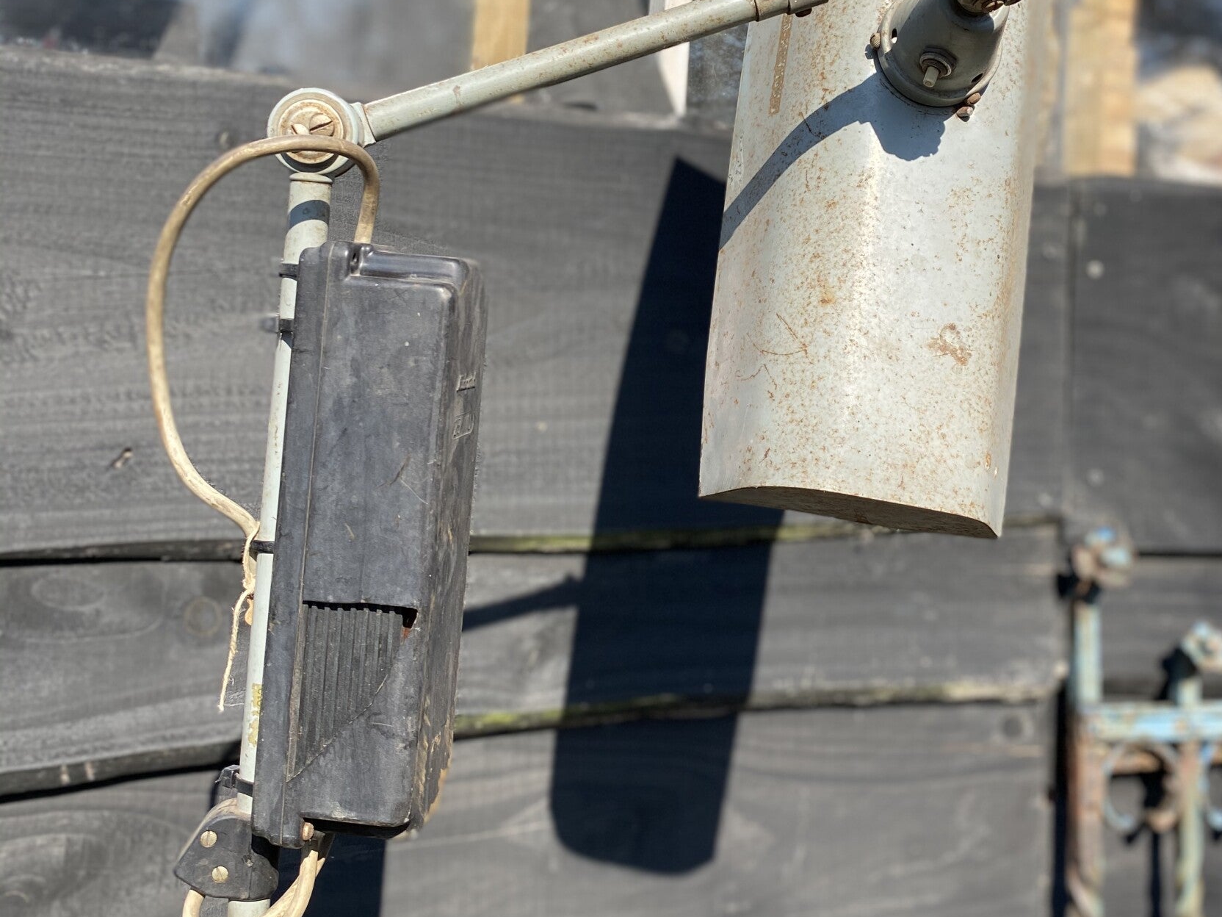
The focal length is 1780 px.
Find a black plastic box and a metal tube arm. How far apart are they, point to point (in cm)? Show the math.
Black plastic box: at (367, 541), depth: about 65.7 cm
Metal tube arm: at (664, 28), depth: about 70.0 cm
Difference in the image plane: about 22.4 cm
Depth difference = 70.0 - 65.7 = 4.3 cm
Distance = sqrt(difference in the image plane^2 + depth difference^2) = sqrt(22.4^2 + 4.3^2) = 22.8 cm
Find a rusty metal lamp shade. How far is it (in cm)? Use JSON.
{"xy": [873, 162], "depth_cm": 76.8}
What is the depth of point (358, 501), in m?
0.660
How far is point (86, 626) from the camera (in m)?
0.938
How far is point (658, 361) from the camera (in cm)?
108.3
